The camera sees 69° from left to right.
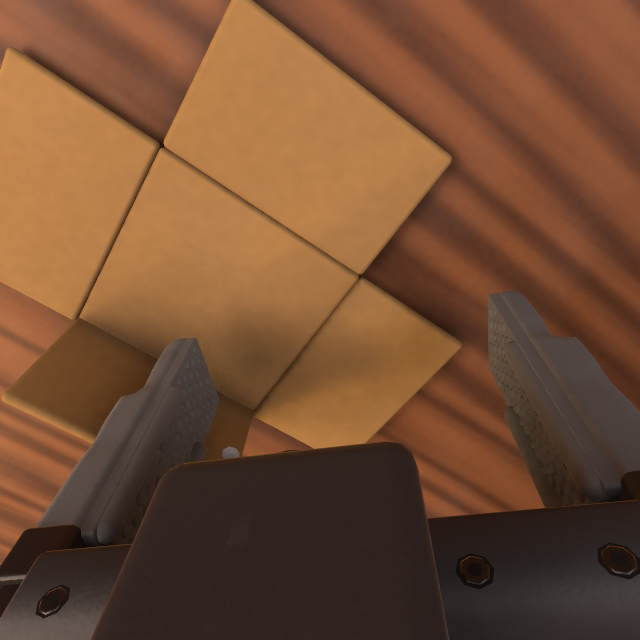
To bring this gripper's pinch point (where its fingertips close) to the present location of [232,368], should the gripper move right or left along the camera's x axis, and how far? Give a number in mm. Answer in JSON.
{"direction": "left", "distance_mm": 43}

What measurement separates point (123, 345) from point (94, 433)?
0.142ft

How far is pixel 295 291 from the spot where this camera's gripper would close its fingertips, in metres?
0.030

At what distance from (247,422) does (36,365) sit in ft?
0.260

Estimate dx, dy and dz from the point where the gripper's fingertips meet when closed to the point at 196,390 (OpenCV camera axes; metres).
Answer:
(-0.048, 0.012, -0.007)

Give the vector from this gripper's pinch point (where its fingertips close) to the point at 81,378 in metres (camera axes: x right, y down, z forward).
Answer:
(-0.091, 0.010, 0.004)

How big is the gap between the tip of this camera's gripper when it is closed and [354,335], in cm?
2.3

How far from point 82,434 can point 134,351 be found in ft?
0.143

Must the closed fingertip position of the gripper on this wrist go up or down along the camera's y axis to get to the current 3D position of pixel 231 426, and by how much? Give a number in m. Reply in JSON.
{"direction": "down", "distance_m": 0.032}

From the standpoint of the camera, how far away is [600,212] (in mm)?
160

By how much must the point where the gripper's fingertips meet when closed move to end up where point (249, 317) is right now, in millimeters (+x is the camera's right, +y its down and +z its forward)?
(-35, -12, 20)

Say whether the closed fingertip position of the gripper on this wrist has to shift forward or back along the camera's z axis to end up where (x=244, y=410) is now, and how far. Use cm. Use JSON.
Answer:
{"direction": "forward", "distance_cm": 3.9}

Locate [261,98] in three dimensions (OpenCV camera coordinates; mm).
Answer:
(-18, -67, 141)

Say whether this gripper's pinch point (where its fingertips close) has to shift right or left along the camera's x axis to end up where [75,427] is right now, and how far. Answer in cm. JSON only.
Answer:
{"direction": "left", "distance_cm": 8.5}

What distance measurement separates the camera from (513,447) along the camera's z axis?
0.212 metres

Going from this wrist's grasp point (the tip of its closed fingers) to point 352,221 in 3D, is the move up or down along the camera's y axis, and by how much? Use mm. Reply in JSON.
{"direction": "up", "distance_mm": 44}

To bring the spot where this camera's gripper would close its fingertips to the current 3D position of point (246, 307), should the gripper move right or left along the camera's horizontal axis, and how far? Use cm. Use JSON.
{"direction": "left", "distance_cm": 3.6}

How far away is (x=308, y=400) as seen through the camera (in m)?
0.196

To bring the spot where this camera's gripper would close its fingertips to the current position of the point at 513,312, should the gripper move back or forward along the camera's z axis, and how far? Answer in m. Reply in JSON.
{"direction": "back", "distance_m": 0.026}

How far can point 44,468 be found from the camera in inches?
9.09
